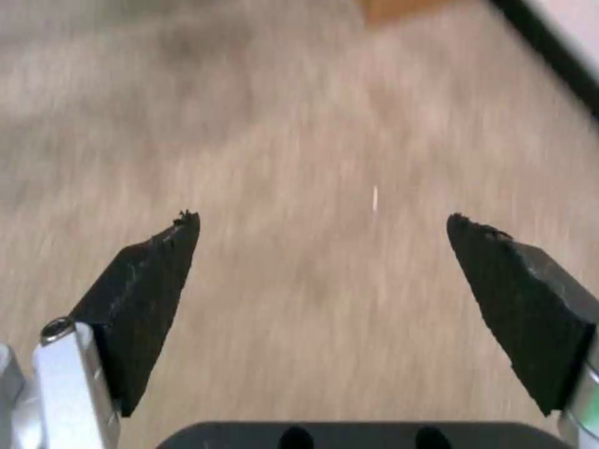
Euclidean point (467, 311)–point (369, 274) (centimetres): 13.4
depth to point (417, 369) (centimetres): 35.8
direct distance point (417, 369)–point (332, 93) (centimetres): 33.8
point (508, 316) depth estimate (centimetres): 9.2
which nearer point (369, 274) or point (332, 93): point (369, 274)
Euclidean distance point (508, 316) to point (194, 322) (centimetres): 31.5
